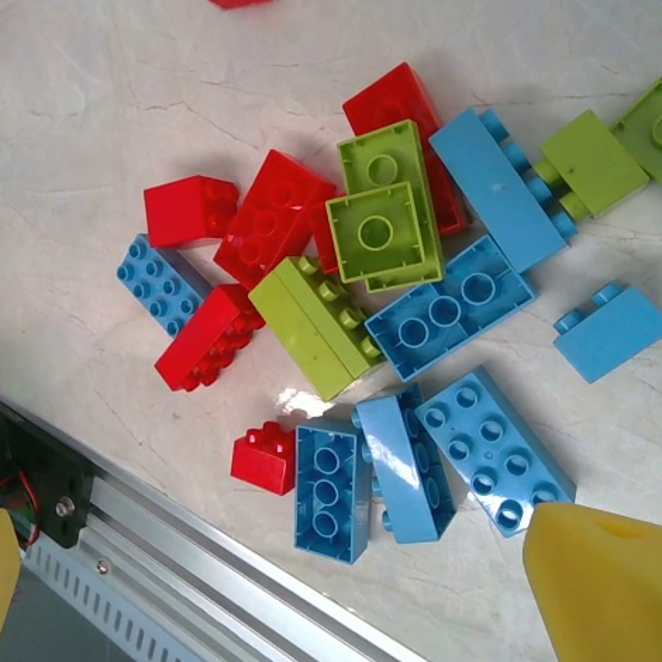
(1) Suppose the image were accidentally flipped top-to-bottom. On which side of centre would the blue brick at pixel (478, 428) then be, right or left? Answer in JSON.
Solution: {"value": "right"}
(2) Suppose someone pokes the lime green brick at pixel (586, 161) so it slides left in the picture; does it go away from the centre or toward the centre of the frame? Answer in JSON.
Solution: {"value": "toward the centre"}
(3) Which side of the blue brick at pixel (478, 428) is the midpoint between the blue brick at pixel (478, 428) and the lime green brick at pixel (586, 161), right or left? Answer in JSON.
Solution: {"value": "right"}
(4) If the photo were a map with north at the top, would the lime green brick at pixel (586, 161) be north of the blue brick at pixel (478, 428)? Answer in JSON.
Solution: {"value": "yes"}
